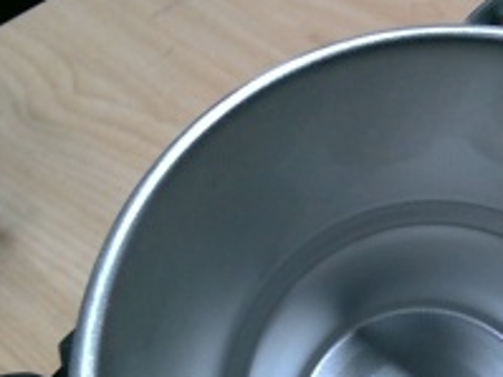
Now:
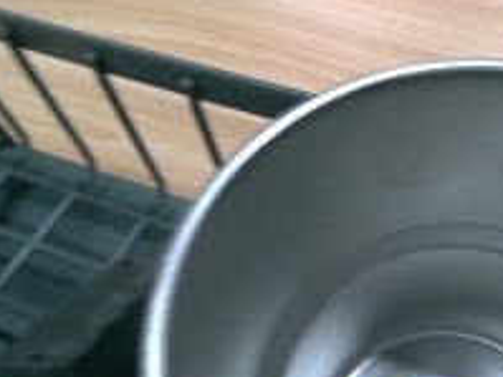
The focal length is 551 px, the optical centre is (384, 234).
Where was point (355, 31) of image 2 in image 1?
out of view
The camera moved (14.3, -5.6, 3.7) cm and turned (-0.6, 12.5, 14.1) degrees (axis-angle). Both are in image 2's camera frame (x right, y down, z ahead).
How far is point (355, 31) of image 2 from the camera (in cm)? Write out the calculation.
Same point in image 1: out of view, so can't triangulate
Depth ≈ 29.5 cm
